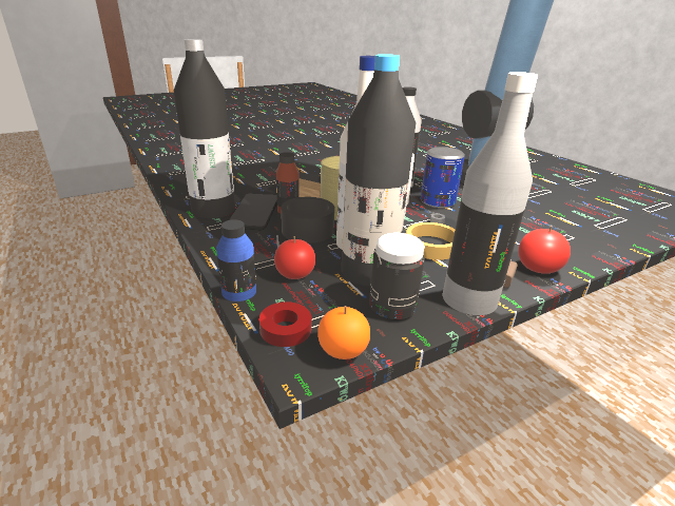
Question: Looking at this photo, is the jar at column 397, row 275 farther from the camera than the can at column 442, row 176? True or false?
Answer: false

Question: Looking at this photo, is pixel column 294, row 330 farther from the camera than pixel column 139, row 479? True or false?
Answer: false

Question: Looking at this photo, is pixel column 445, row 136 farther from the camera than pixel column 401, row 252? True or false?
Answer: true

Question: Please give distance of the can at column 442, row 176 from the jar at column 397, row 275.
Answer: roughly 40.1 cm

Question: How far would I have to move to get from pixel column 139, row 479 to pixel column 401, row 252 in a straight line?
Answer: Roughly 103.2 cm.

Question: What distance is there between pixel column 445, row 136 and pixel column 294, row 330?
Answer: Around 107.9 cm, point to point.

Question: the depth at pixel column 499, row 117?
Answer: That's 49.6 cm.

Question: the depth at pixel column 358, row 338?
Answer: Roughly 47.9 cm.

